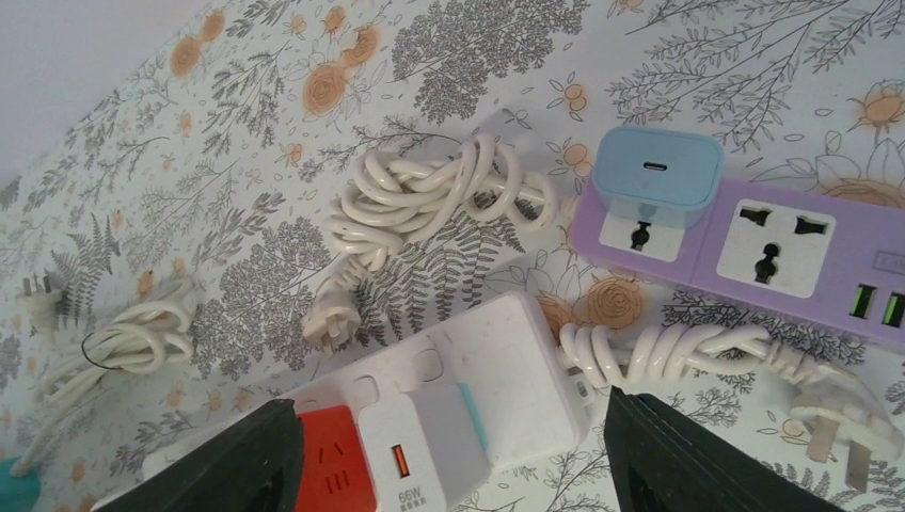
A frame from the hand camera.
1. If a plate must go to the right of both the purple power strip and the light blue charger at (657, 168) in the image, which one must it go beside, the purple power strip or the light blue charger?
the purple power strip
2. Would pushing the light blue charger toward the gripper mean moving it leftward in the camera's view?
yes
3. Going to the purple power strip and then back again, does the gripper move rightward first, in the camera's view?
yes
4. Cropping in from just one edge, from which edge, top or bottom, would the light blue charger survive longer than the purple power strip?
bottom
